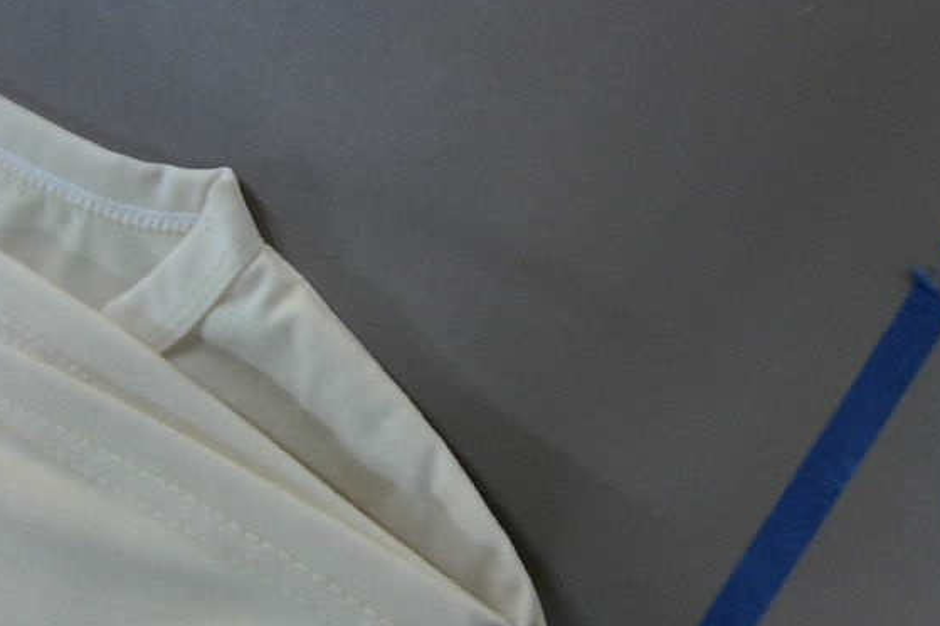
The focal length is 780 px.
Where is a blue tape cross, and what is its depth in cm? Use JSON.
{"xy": [920, 323], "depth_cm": 17.3}
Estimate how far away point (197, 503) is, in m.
0.176
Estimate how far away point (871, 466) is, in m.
0.172
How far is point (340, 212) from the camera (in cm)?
19.0
